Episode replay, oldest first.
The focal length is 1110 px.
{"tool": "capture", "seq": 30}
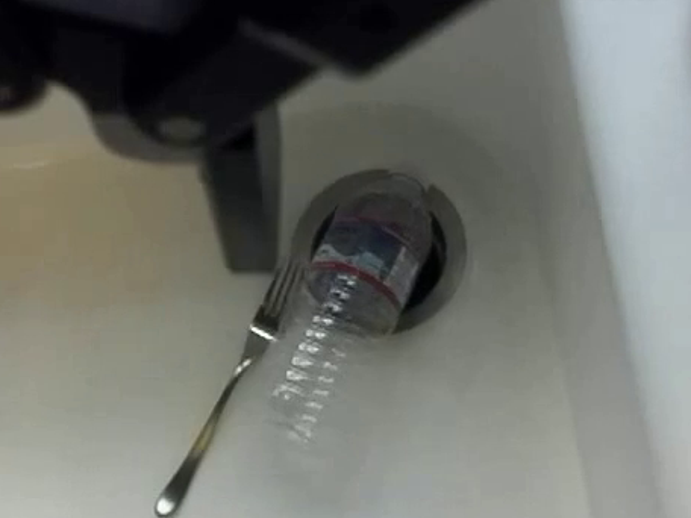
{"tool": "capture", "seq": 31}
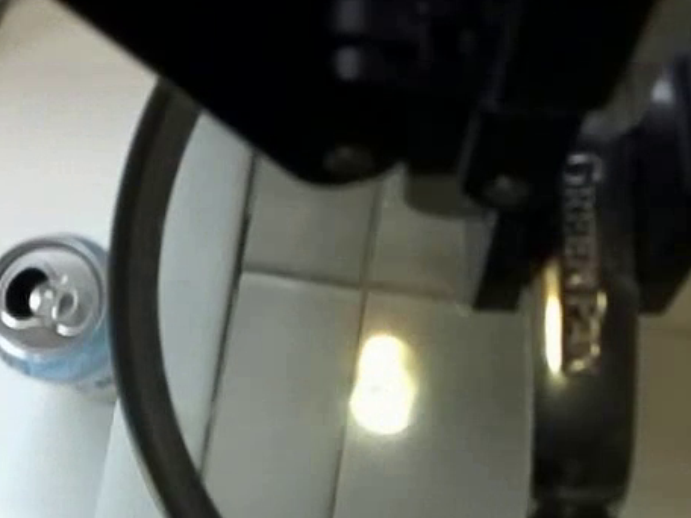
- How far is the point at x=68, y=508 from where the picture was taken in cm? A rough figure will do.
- 36cm
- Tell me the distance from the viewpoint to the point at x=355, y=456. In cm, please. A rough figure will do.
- 31cm
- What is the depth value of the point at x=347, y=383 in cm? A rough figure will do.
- 32cm
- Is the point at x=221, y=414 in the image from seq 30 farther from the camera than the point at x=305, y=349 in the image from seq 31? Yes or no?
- Yes
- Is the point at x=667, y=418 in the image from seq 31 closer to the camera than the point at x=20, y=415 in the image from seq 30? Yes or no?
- Yes
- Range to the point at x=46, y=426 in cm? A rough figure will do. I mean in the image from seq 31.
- 36cm
